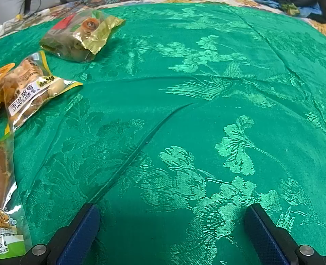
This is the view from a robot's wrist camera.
[request] What's the depth to the gold-green pack at x=80, y=34?
[reply] Approximately 21.4 cm.
[request] Looking at this photo, what's the depth of the green cloth at x=206, y=96?
[reply] 18.0 cm from the camera.
[request] The surface at x=195, y=199 closer than 7 cm to the lens? Answer yes or no.
[reply] No
